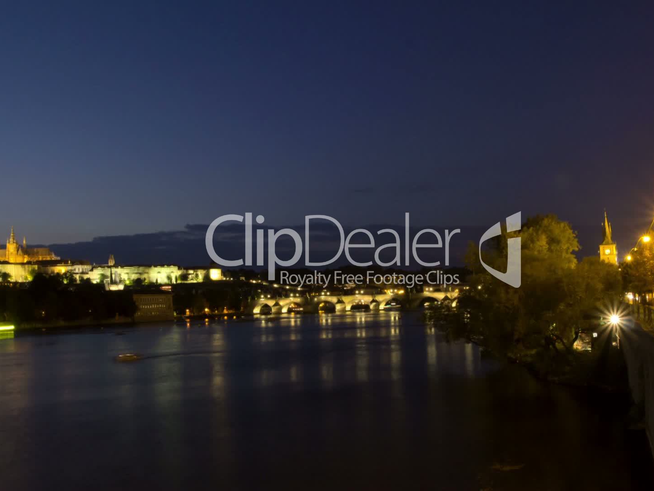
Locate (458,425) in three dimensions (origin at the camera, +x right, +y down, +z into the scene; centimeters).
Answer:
(361, 495, 1999)

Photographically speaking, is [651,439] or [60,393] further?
[60,393]

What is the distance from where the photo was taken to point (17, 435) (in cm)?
2164

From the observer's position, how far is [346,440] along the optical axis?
1889 centimetres

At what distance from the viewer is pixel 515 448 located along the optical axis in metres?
17.1

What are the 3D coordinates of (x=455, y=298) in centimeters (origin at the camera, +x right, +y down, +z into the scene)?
(537, 223, 3028)

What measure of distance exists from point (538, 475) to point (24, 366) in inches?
1331

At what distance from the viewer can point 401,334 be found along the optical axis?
57.3 m

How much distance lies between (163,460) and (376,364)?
1939cm

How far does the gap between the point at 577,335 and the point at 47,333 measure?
205 ft

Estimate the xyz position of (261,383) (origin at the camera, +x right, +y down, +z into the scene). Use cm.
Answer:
(-277, 583, 3122)

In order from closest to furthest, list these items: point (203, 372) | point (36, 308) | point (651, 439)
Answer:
point (651, 439) < point (203, 372) < point (36, 308)

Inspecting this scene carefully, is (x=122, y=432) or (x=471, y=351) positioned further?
(x=471, y=351)

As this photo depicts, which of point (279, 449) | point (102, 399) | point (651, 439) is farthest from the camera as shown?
point (102, 399)

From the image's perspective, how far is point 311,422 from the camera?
70.8 feet

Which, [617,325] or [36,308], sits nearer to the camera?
[617,325]

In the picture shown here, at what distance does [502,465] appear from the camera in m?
15.7

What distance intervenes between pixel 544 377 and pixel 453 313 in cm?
471

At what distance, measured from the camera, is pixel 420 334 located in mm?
56404

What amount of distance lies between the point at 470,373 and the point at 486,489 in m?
16.9

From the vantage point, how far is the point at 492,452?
1680cm

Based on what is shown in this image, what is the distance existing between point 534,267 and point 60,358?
31.6 metres

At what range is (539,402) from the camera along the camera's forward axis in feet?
73.6
